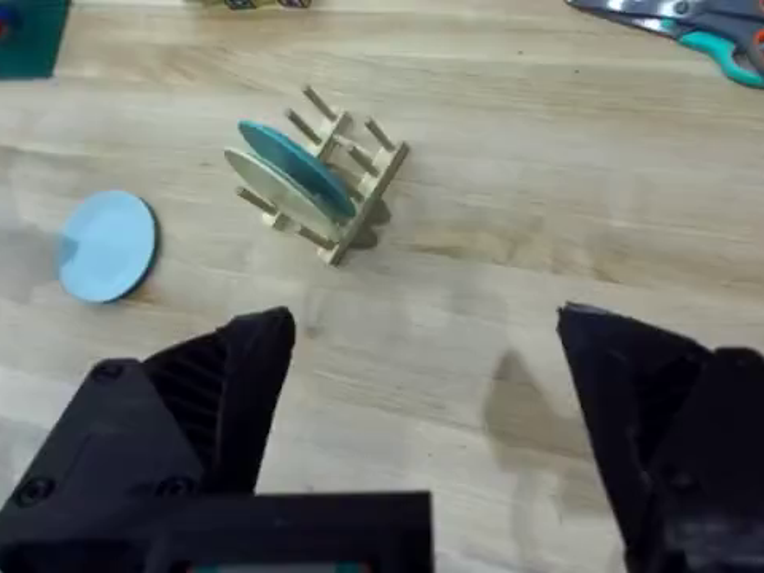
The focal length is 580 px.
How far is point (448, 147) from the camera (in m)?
0.52
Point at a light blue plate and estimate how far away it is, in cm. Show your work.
Position in the image: (109, 236)
Edges: (106, 191), (106, 300)
Size in pixels = 300 - 191 = 109 px
Actual size ≈ 11.4 cm
Distance = focal length · actual size / size in pixels = 580 · 11.4 / 109 = 60.7 cm
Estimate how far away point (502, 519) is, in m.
0.44
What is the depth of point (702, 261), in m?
0.44
